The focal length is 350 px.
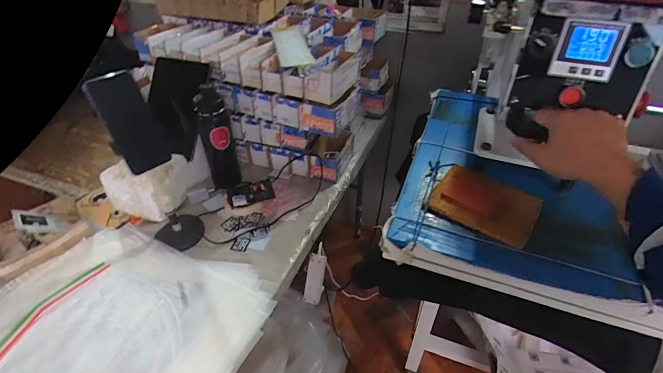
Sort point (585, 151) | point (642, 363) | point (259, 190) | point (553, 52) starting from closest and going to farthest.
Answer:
point (585, 151)
point (553, 52)
point (642, 363)
point (259, 190)

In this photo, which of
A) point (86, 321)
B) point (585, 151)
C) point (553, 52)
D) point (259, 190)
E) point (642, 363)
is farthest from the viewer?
point (259, 190)

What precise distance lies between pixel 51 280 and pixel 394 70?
1155mm

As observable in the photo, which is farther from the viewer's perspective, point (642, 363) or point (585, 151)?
point (642, 363)

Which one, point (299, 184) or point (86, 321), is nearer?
point (86, 321)

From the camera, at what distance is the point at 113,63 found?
164.8cm

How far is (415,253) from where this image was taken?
22.14 inches

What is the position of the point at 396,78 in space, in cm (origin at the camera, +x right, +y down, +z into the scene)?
(24.4, -40.4, 130.5)

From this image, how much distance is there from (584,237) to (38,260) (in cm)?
105.1

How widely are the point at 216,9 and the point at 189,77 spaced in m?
0.247

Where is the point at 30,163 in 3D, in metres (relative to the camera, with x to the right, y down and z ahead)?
(-0.976, -0.075, 1.127)

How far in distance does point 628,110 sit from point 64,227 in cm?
107.3

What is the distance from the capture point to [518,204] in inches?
23.59

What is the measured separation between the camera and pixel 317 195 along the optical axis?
0.938m

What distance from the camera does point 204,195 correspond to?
911 mm

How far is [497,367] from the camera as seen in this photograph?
102.8cm

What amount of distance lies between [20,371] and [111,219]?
38.5cm

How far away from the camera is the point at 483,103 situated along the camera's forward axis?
0.924 metres

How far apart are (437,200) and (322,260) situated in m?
0.366

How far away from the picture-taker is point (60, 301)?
0.675 meters

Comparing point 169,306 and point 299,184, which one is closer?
point 169,306

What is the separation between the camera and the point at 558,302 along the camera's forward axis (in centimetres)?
51.7

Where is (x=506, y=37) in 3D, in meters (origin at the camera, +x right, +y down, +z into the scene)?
(0.311, -0.264, 0.616)
